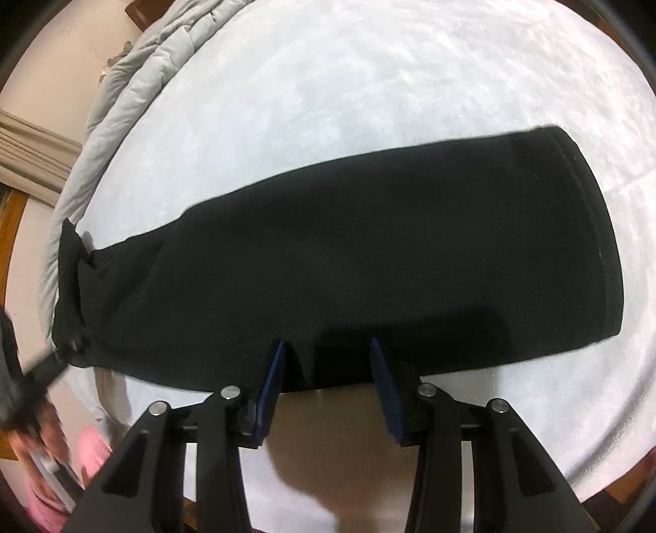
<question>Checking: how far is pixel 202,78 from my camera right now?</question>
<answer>34.2 cm</answer>
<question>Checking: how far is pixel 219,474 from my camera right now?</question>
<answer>4.3 cm</answer>
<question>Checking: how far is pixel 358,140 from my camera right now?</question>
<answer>14.4 cm</answer>
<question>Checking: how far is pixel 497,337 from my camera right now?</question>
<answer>9.4 cm</answer>
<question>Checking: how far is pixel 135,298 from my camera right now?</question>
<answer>19.6 cm</answer>
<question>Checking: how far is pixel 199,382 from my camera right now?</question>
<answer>14.7 cm</answer>
